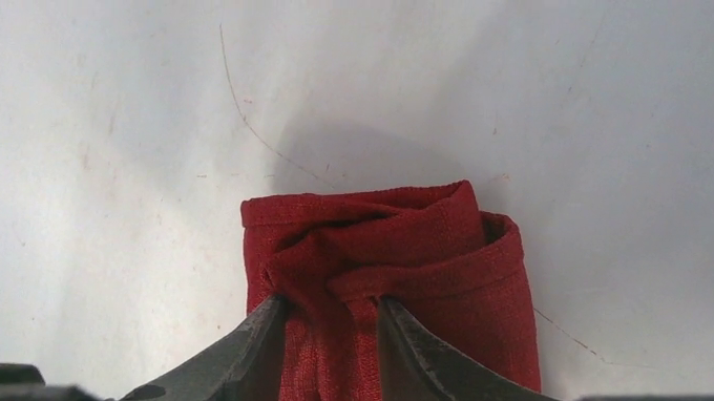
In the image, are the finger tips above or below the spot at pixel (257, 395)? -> above
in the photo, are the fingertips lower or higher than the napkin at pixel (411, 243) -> lower
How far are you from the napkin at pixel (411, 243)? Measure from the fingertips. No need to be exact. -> 4 centimetres
